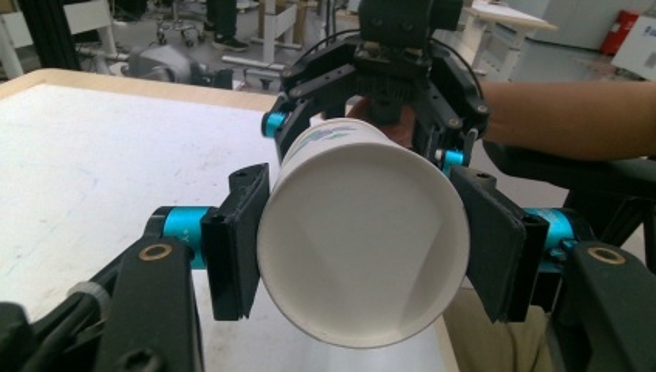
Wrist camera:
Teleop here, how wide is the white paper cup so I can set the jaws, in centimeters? 5.4
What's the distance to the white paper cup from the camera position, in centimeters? 8.8
